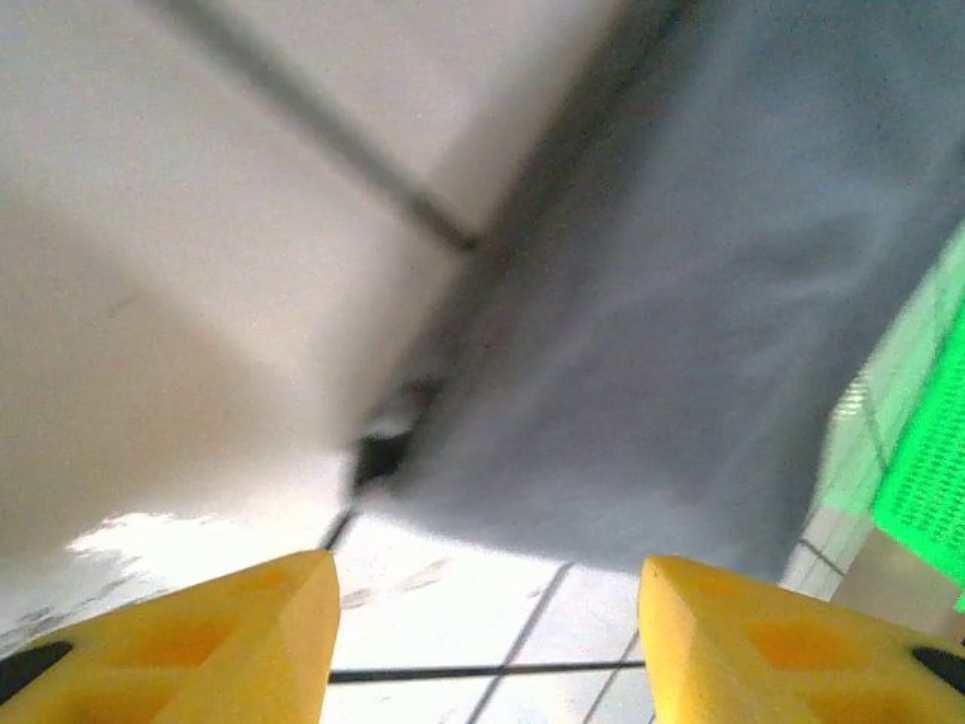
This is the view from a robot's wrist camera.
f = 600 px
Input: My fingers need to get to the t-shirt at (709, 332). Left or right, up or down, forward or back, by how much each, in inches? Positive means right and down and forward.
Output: [+2.4, -0.4, +3.1]
